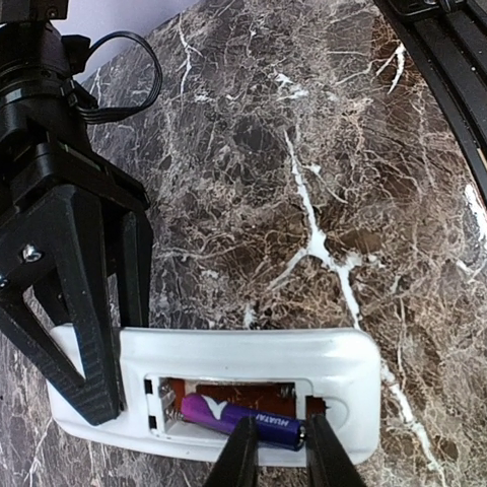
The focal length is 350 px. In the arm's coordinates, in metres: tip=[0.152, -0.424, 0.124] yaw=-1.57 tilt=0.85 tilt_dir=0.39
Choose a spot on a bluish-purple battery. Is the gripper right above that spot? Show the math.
Bluish-purple battery: pixel (281, 431)
Going straight down, the gripper lands at: (282, 429)
Error right in the image: about 0.004 m
Error up in the image: about 0.001 m
Image right, in the arm's axes = (cos(yaw), sin(yaw)) = (cos(-1.57), sin(-1.57)) = (0.001, -1.000)
Image up, in the arm's axes = (-sin(yaw), cos(yaw)) = (1.000, 0.001)
Move = error right * image right + error up * image up = 0.004 * (0.001, -1.000) + 0.001 * (1.000, 0.001) = (0.001, -0.004) m
New position = tip + move = (0.152, -0.424) + (0.001, -0.004) = (0.153, -0.428) m
Length of the move = sqrt(0.001^2 + (-0.004)^2) = 0.004 m
Lined up (within 0.02 m)? 0.004 < 0.02, so yes
